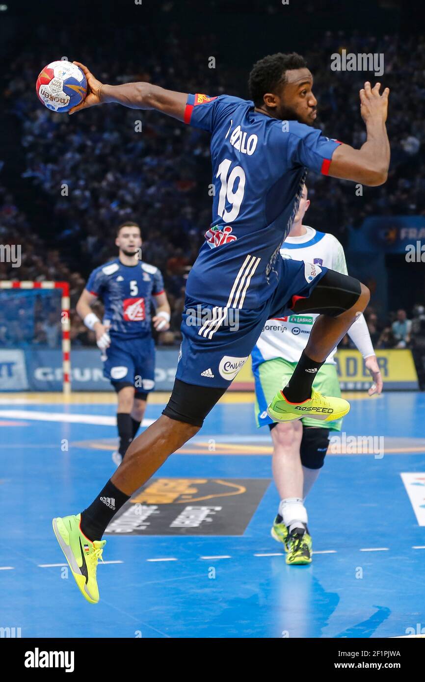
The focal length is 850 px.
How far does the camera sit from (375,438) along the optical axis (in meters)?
10.8

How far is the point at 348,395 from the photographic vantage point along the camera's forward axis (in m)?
16.8

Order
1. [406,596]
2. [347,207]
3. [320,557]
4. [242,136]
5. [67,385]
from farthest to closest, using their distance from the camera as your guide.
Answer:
[347,207] → [67,385] → [320,557] → [406,596] → [242,136]

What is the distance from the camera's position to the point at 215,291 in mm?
4062

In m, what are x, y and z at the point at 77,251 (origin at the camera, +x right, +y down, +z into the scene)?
(-3.57, -2.37, 22.56)

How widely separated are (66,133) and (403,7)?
34.5 feet

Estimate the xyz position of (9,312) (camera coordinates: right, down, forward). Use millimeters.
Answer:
(-4400, -621, 18469)

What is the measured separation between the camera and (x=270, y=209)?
402cm

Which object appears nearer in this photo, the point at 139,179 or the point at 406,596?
the point at 406,596

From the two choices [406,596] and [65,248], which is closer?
[406,596]

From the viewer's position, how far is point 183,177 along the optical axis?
2328 cm

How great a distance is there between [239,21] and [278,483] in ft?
72.7

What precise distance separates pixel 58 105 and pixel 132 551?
298cm

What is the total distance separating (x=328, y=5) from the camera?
25.2 m

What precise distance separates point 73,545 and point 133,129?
68.3 ft

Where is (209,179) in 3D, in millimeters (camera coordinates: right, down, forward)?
(-87, -4407, 23344)

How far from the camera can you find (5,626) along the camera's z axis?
4.28m

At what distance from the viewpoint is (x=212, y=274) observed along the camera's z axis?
4082mm

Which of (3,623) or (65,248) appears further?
(65,248)

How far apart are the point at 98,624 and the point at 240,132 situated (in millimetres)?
2529

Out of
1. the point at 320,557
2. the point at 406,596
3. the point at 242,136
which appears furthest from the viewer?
the point at 320,557

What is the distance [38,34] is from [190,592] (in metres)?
23.2

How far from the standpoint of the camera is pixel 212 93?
23.9 meters
